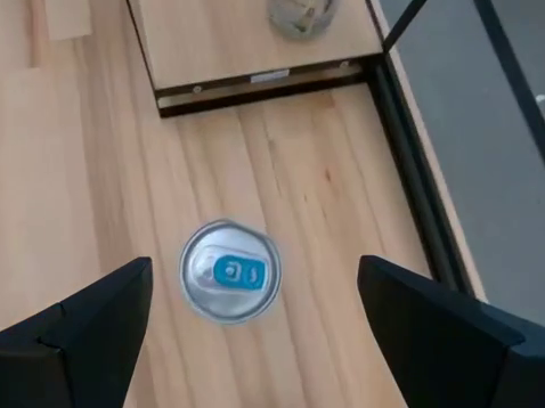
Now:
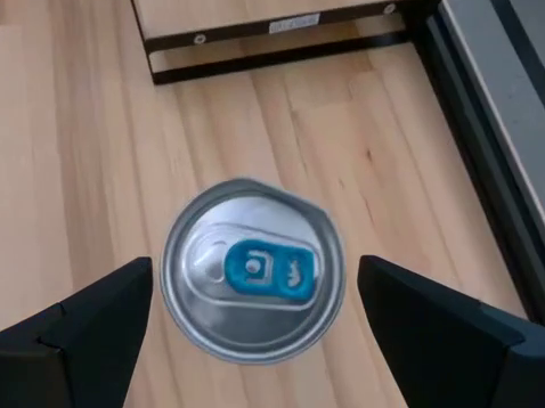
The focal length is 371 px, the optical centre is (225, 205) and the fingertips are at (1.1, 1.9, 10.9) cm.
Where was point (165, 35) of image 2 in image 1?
[171, 87]
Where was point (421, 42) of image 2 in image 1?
[373, 82]
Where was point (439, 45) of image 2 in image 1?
[384, 89]
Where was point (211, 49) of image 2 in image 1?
[206, 93]
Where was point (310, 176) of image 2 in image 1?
[282, 191]
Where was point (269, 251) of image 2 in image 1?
[239, 262]
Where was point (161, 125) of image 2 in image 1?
[166, 150]
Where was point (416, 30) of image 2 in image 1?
[370, 73]
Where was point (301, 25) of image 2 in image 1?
[275, 77]
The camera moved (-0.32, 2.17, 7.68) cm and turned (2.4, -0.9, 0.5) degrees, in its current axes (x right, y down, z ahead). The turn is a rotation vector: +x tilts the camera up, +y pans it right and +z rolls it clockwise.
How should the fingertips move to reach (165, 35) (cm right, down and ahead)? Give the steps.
In image 1: (171, 87)
Lens distortion: small
Without the rotation = (171, 87) rotated by (-2.4, 0.9, -0.5) degrees = (177, 105)
Disparity in y = 105 - 35 = 70 px
Pixels from centre = 105 - 205 = -100 px
Depth = (focal length * move down - pixels from centre * move ahead) / disparity = (371 * 2.17 - (-100) * 7.68) / 70 = (805.07 - (-768)) / 70 = 1573.07 / 70 = 22.5 cm
Right of the camera = (x - centre x) * depth / focal length = (165 - 225) * 22.5 / 371 = -3.6 cm
Down from the camera = (y - centre y) * depth / focal length = (35 - 205) * 22.5 / 371 = -10.3 cm
From the fingertips = (right, down, depth) - fingertips = (-3.6, -10.3, 22.5) - (1.1, 1.9, 10.9) = (-4.7, -12.2, 11.6) cm
Between the fingers? no
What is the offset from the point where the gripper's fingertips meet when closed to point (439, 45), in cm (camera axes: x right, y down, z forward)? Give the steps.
In image 1: (384, 89)
Lens distortion: small
Without the rotation = (384, 89) rotated by (-2.4, 0.9, -0.5) degrees = (388, 104)
Disparity in y = 104 - 45 = 59 px
Pixels from centre = 104 - 205 = -101 px
Depth = (focal length * move down - pixels from centre * move ahead) / disparity = (371 * 2.17 - (-101) * 7.68) / 59 = (805.07 - (-775.68)) / 59 = 1580.75 / 59 = 26.8 cm
Right of the camera: about 15.7 cm
Down from the camera: about -11.8 cm
From the fingertips = (right, down, depth) - fingertips = (15.7, -11.8, 26.8) - (1.1, 1.9, 10.9) = (14.6, -13.7, 15.9) cm
Between the fingers? no
